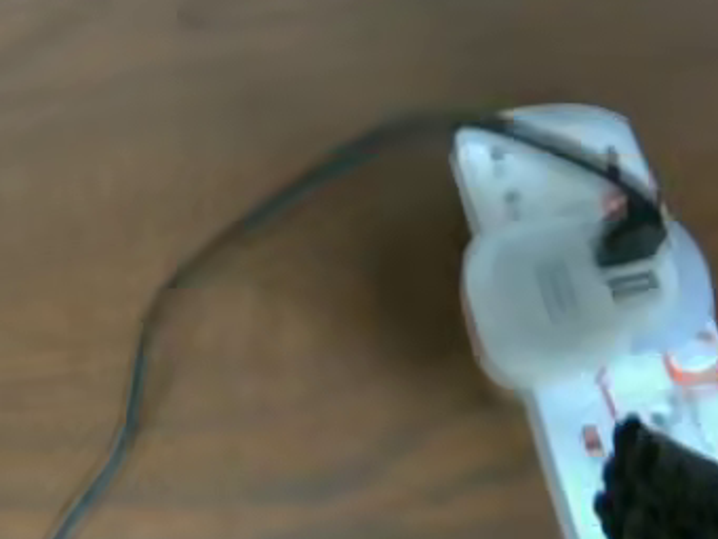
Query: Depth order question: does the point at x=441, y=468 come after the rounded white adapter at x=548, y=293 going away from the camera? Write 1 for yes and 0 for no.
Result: 1
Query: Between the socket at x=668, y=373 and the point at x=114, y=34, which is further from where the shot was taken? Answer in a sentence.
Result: For the point at x=114, y=34 versus the socket at x=668, y=373, the deeper object is the point at x=114, y=34.
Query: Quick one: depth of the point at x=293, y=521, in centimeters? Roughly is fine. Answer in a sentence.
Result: In camera coordinates, the point at x=293, y=521 has a depth of 26 centimeters.
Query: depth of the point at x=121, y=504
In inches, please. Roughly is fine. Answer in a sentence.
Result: The point at x=121, y=504 is at a depth of 10 inches.
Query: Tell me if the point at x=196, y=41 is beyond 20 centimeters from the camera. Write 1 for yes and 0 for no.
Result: 1
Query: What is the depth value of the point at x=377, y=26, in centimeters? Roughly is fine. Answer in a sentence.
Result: From the viewpoint of this photo, the point at x=377, y=26 is 34 centimeters away.
